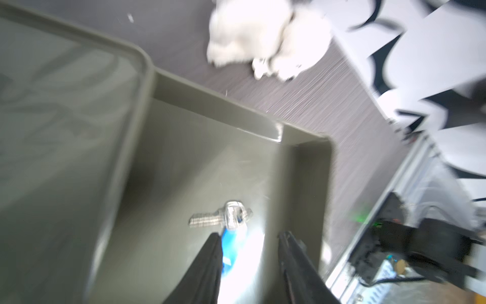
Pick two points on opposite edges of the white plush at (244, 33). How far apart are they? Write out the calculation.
Actual size ~ 12.0 cm
Edge pixels: (209, 33), (281, 33)
Size in pixels = 281 - 209 = 72 px
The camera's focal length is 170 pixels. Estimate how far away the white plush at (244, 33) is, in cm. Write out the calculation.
Depth = focal length * actual size / size in pixels = 170 * 12.0 / 72 = 28.3 cm
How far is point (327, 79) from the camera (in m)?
0.427
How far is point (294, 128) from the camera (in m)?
0.149
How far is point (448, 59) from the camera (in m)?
0.378
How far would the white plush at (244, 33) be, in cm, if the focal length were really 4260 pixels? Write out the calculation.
Depth = focal length * actual size / size in pixels = 4260 * 12.0 / 72 = 710.0 cm
